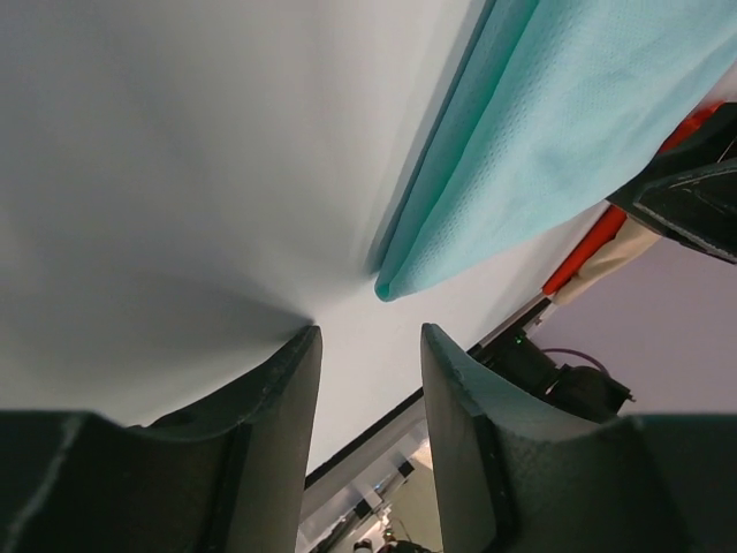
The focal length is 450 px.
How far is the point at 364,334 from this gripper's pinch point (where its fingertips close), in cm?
4.5

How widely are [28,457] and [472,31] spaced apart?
10.6cm

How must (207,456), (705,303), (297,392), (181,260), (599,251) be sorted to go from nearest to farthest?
1. (207,456)
2. (181,260)
3. (297,392)
4. (599,251)
5. (705,303)

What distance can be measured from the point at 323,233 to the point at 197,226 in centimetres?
3.7

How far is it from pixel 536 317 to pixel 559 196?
427mm

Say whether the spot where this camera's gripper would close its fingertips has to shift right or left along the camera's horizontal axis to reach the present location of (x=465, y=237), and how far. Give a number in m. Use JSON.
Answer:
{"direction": "right", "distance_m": 0.031}

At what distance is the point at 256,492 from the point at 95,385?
0.047 m

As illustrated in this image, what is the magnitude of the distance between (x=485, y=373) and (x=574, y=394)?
446 millimetres

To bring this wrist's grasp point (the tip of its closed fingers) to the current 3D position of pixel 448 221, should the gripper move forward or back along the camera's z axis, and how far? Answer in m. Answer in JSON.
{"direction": "back", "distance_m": 0.023}

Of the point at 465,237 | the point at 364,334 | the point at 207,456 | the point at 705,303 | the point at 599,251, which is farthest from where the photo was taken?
the point at 705,303

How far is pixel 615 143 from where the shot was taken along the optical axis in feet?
0.604

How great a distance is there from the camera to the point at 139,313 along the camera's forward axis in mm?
90

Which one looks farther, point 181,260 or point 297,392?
point 297,392

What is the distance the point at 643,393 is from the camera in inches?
30.45

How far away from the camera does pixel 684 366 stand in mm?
708

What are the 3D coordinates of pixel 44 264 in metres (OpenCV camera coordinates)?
(-0.049, -0.001, 0.068)

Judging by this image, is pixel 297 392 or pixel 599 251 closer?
pixel 297 392

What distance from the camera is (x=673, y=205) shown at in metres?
0.286

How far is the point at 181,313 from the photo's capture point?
9.9 centimetres

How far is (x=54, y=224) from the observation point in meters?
0.064

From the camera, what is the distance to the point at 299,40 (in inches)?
2.81

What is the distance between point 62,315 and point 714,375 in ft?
2.793

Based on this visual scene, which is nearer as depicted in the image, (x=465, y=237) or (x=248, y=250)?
(x=248, y=250)

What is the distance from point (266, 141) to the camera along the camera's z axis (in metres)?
0.081

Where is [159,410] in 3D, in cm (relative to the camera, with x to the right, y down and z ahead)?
(-5.7, 3.7, 12.2)

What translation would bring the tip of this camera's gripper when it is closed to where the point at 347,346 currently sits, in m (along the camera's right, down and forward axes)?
(-0.007, 0.013, 0.039)

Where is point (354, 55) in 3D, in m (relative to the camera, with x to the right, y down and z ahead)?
(-0.003, -0.039, 0.081)
